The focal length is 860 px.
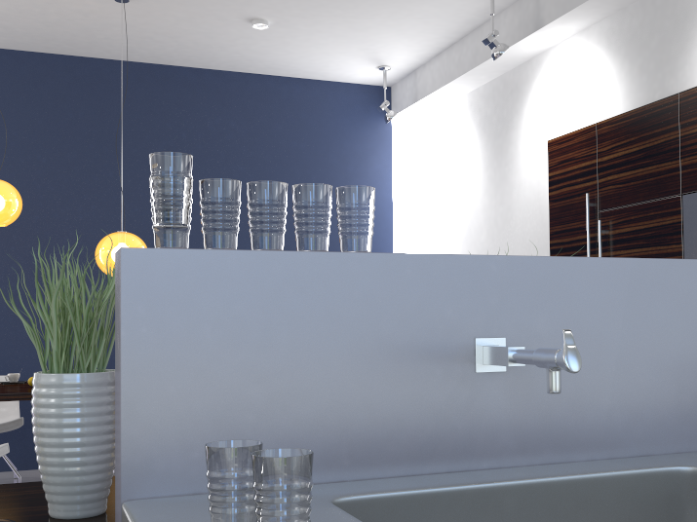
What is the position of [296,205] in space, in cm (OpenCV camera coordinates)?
(-9, -10, 150)

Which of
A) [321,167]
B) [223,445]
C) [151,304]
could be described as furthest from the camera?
[321,167]

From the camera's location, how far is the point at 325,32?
22.9 ft

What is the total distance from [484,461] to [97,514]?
2.24ft

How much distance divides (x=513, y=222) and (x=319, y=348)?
5.59 m

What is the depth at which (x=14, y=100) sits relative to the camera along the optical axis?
739 centimetres

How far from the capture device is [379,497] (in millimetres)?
1363

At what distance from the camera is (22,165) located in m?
7.37

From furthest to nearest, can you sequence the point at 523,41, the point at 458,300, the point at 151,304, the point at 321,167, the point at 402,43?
the point at 321,167 → the point at 402,43 → the point at 523,41 → the point at 458,300 → the point at 151,304

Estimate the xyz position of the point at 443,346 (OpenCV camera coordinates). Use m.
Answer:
(0.17, 0.15, 1.54)

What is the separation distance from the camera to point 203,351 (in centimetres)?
140

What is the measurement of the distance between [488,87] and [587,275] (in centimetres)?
588

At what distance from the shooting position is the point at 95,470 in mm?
1463

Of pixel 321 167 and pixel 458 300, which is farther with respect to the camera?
pixel 321 167

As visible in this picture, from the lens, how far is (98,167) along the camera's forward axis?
758cm

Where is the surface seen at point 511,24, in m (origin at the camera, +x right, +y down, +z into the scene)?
(1.20, -1.74, 6.36)

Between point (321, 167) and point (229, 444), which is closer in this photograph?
point (229, 444)

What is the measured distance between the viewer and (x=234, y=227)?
1.45 m

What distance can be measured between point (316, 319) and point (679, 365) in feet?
2.53

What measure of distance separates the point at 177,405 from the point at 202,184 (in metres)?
0.36

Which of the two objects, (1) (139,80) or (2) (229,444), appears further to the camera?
(1) (139,80)

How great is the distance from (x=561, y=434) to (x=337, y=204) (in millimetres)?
605

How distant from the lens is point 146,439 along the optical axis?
136cm
